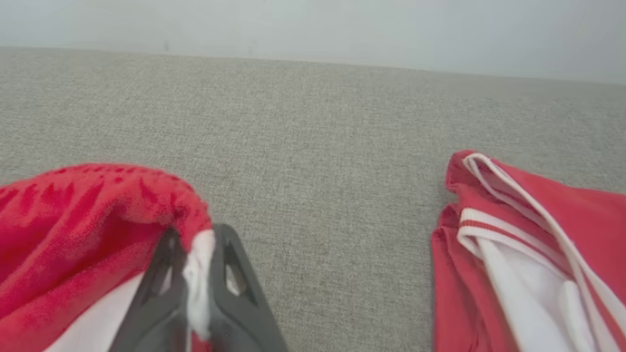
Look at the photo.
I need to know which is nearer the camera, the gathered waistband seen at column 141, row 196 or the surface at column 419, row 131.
The gathered waistband seen at column 141, row 196.
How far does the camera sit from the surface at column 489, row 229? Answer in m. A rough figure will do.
0.18 metres.
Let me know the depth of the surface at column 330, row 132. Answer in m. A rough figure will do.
0.26 metres.
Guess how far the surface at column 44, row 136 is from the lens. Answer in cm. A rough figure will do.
23 centimetres.
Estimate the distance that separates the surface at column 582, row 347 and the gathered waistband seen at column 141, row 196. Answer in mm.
134 millimetres.
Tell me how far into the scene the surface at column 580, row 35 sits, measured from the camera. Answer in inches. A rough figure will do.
19 inches.
